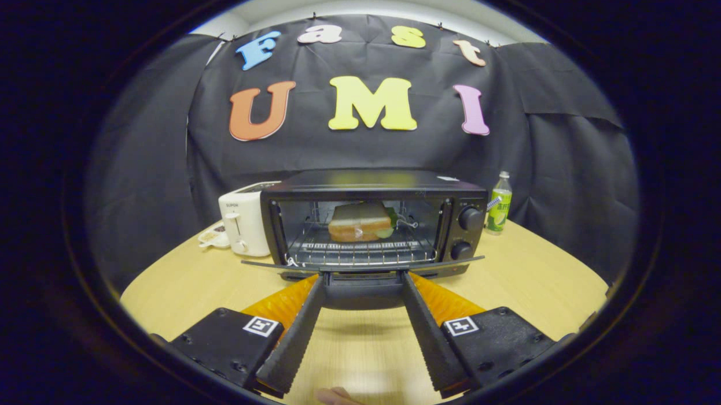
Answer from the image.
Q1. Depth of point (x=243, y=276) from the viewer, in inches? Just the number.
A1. 11.2

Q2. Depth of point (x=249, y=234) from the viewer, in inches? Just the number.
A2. 13.3

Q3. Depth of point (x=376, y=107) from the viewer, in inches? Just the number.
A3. 25.1

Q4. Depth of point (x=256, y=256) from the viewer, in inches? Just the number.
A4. 14.3

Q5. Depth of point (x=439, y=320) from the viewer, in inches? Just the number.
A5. 2.8

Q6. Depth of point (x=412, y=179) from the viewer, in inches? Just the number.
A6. 11.6

